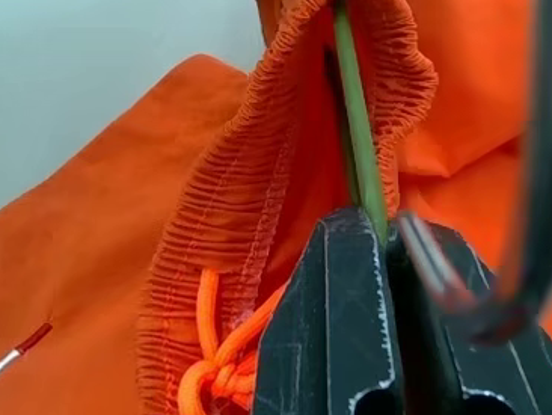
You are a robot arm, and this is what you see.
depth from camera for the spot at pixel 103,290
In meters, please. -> 0.212 m.
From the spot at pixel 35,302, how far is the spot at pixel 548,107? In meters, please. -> 0.192 m.
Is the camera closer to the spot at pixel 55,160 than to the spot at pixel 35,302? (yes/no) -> No.
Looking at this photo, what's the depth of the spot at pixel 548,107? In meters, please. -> 0.063 m.
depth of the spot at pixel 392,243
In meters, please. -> 0.085 m.
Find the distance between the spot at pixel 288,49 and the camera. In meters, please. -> 0.118 m.
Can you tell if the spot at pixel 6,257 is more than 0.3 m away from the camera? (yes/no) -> No.
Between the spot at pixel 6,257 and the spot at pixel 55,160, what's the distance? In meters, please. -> 0.050 m.
